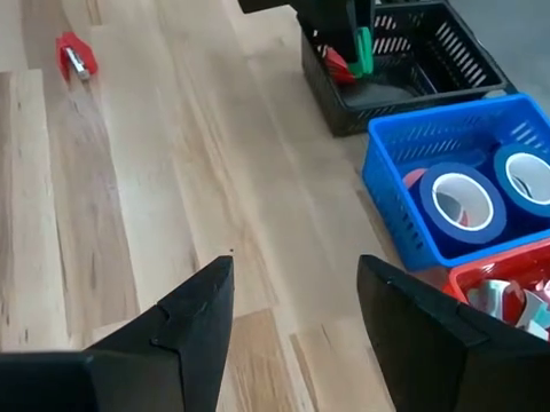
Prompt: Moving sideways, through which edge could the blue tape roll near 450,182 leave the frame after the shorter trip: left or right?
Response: Right

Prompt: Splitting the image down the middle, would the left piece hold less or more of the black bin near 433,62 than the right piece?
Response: Less

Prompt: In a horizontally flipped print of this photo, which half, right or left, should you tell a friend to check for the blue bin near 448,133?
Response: Left

